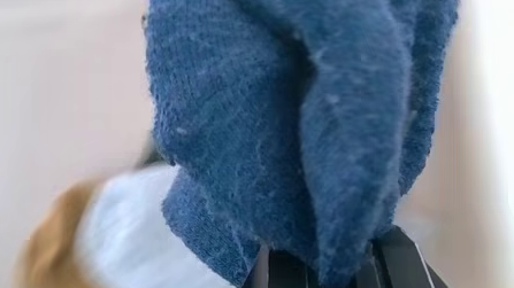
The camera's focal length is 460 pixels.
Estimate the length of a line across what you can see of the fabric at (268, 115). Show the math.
Real span ≈ 5.4 cm
Edge pixels: (156, 113), (433, 119)
Span in the image = √((433 − 156)² + (119 − 113)²) = 277 px
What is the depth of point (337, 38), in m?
0.066
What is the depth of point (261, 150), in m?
0.073
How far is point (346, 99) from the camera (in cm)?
6.3
